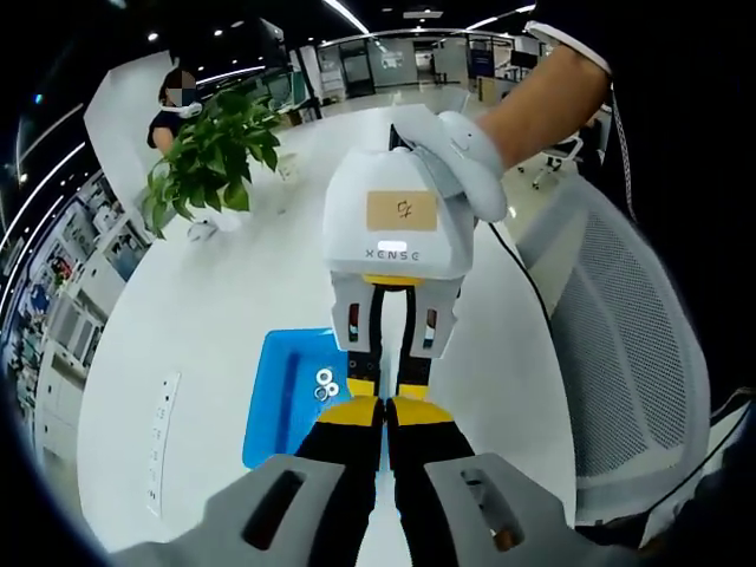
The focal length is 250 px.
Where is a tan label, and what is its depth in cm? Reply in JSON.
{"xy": [392, 209], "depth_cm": 9.0}
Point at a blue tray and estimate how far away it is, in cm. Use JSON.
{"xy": [285, 408], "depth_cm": 26.0}
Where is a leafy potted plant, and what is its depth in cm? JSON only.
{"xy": [203, 171], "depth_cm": 37.9}
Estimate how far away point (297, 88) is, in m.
1.15
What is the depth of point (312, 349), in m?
0.29
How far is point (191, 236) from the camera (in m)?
0.58
